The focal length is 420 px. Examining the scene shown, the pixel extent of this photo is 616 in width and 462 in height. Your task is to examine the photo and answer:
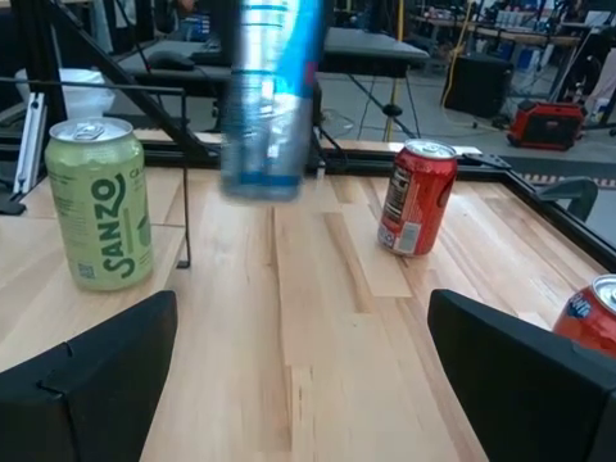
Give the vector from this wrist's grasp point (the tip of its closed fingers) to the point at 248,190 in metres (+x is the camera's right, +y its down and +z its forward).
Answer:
(-0.038, -0.044, 0.147)

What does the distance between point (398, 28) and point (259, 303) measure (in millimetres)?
1150

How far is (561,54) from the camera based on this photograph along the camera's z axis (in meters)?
4.31

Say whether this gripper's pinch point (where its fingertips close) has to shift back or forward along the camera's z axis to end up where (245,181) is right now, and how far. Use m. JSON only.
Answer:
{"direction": "forward", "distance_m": 0.146}

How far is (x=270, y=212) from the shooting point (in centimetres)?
55.2

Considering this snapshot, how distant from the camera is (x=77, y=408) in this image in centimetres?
6.0

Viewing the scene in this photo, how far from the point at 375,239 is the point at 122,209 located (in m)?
0.32

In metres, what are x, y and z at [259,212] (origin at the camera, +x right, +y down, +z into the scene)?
(-0.065, -0.025, 0.549)

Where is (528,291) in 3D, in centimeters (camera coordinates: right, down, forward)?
(23.1, 6.5, 46.1)

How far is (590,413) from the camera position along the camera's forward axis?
63 millimetres

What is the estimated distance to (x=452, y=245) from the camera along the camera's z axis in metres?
0.53

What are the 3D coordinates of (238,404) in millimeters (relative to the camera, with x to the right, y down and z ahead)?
(-50, 124, 293)

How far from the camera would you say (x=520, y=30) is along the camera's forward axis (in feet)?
14.16

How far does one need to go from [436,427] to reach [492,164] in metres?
0.56

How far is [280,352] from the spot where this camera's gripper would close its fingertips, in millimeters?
248

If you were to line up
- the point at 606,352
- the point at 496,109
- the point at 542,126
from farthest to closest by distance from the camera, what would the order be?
the point at 496,109
the point at 542,126
the point at 606,352

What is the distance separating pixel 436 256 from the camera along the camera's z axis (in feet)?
1.65

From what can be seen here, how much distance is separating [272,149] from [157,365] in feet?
0.59

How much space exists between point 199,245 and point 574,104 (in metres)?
4.11

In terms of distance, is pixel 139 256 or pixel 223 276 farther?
pixel 223 276

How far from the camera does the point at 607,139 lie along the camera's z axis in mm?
4176

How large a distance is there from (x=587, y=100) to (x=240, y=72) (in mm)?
4660

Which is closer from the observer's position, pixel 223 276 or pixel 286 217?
pixel 223 276

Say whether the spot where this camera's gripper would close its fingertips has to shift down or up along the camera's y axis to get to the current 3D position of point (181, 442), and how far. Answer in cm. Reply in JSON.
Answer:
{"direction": "down", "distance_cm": 11.8}

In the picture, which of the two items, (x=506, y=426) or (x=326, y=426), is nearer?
(x=506, y=426)

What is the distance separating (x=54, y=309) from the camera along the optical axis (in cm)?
28.9

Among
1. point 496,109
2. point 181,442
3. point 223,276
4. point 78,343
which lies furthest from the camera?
point 496,109
